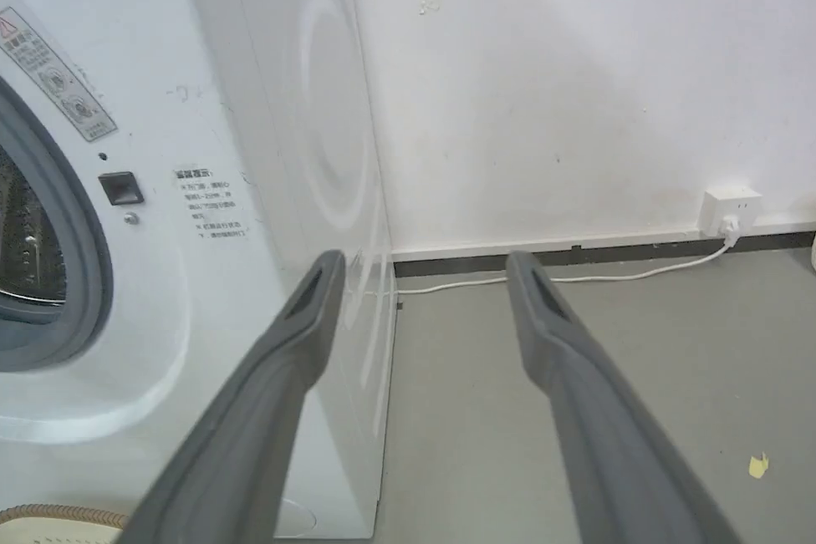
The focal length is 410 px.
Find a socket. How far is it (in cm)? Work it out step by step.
Pixel: (727, 200)
Edge pixels: (701, 211), (759, 211)
Span in pixels = 759 - 701 = 58 px
True span ≈ 10.9 cm
Depth = focal length · true span / span in pixels = 410 · 10.9 / 58 = 77.1 cm
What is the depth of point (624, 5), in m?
0.658
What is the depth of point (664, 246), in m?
0.859
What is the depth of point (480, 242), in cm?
88.8
